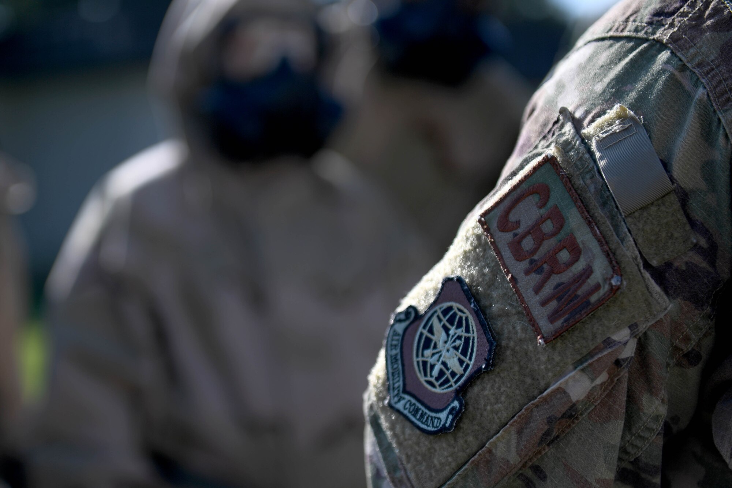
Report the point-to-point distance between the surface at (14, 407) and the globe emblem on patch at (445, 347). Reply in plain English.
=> The surface at (14, 407) and the globe emblem on patch at (445, 347) sit about 1.39 meters from each other.
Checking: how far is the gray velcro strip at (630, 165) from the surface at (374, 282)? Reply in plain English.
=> The distance from the gray velcro strip at (630, 165) to the surface at (374, 282) is 0.94 meters.
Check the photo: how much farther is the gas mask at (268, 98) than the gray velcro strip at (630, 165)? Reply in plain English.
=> Subtracting the depth of the gray velcro strip at (630, 165) from that of the gas mask at (268, 98) gives 0.93 meters.
